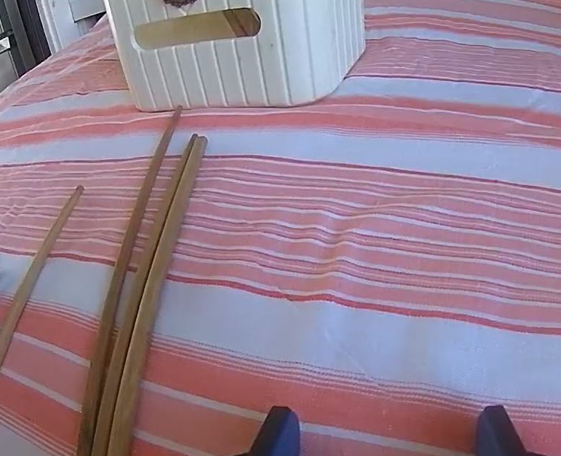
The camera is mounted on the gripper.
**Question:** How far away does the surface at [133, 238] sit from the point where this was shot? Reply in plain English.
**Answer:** It's 20.1 cm away.

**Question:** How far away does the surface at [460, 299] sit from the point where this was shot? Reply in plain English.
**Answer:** It's 14.1 cm away.

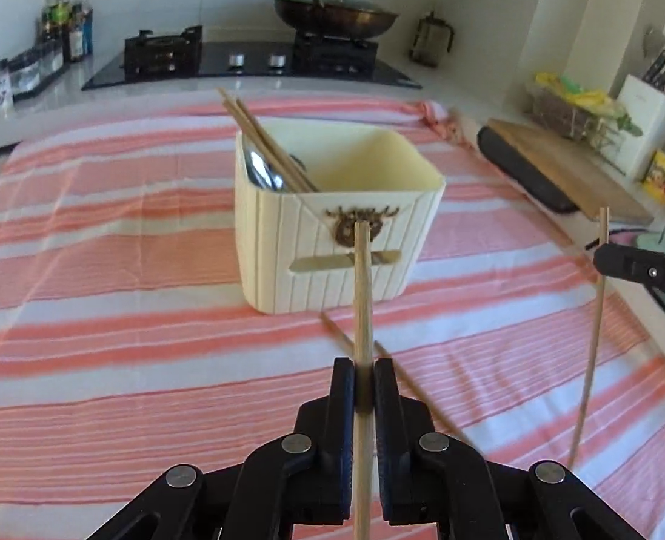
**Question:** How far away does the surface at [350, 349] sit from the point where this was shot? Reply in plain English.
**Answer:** It's 31.0 cm away.

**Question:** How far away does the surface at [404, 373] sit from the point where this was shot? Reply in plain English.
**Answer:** It's 29.7 cm away.

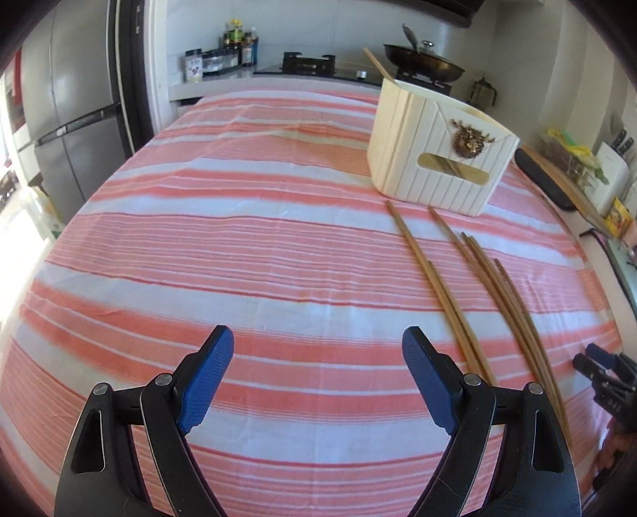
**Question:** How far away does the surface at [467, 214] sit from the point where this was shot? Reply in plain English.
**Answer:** It's 26.8 cm away.

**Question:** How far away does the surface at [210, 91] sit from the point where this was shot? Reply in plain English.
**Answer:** It's 52.0 cm away.

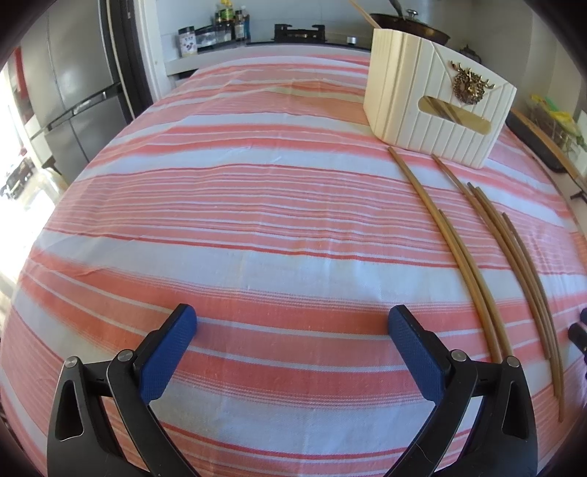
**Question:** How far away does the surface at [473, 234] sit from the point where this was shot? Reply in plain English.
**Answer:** It's 13.9 cm away.

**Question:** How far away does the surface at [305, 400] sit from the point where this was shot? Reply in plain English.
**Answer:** It's 8.5 cm away.

